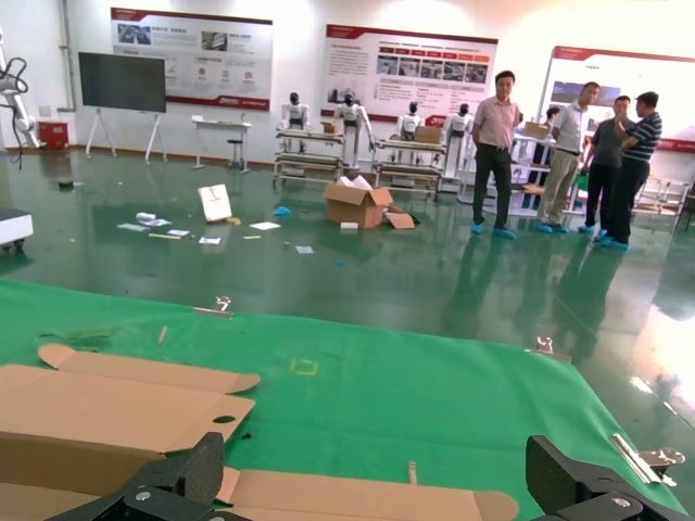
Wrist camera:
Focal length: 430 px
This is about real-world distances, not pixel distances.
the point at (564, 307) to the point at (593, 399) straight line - 259 centimeters
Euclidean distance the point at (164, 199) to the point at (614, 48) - 583 centimeters
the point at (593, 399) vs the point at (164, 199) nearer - The point at (593, 399)
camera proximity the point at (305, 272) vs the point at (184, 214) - The point at (305, 272)
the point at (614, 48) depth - 536 centimeters
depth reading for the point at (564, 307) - 294 centimeters
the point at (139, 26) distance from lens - 578 centimeters
